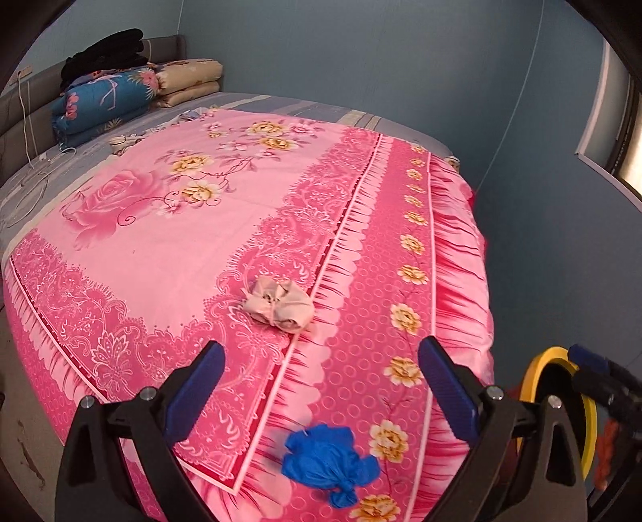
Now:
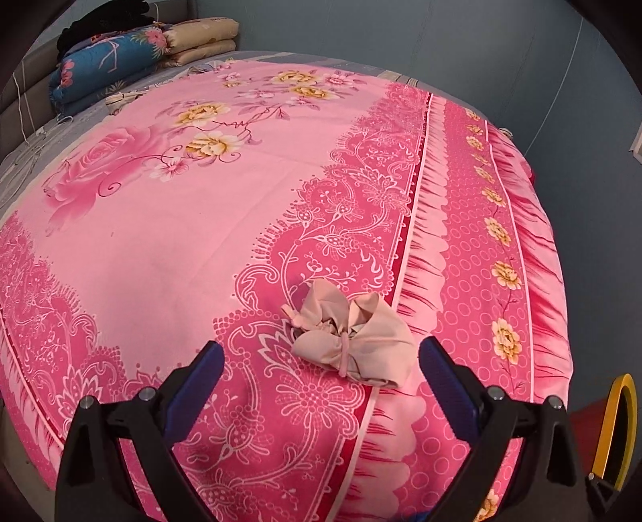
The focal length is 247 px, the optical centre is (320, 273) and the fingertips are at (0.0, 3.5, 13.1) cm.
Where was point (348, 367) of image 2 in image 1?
[274, 318]
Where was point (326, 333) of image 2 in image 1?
[264, 301]
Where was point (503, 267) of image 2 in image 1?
[410, 269]
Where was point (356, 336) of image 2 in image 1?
[279, 302]
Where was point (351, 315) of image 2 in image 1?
[278, 292]
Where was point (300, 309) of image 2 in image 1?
[252, 292]
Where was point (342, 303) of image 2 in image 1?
[275, 288]
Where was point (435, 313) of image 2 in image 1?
[342, 298]
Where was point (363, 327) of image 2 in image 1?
[283, 297]
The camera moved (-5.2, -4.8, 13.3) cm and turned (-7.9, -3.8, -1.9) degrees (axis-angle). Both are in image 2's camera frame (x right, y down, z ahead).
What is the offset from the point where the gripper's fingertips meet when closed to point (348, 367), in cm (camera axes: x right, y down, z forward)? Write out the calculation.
In image 1: (274, 318)
Lens distortion: small
Without the rotation = (274, 318) rotated by (7.9, 3.8, 1.9) degrees = (290, 282)
Shift in y = 282 − 367 = -85 px
Pixels from centre = 282 − 273 = 9 px
Depth = (focal length × move down − pixels from centre × move ahead) / shift = (247 × (-4.8) − 9 × 13.3) / (-85) = (-1185.6 − 119.7) / (-85) = -1305.3 / (-85) = 15.4 cm
Right of the camera ≈ 1.8 cm
Down from the camera ≈ 6.2 cm
From the fingertips = (right, down, depth) − fingertips = (1.8, 6.2, 15.4) − (0.0, 3.5, 13.1) = (1.8, 2.7, 2.3) cm
If I closed now, would that point be between the fingertips? no
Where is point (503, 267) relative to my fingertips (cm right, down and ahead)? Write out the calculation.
In image 1: (410, 269)
Lens distortion: too large to triangulate
Depth ≈ 25.0 cm
Right of the camera ≈ 23.1 cm
Down from the camera ≈ -0.7 cm
From the fingertips = (right, down, depth) − fingertips = (23.1, -0.7, 25.0) − (0.0, 3.5, 13.1) = (23.1, -4.2, 11.9) cm
If I closed now, would that point be between the fingertips? no
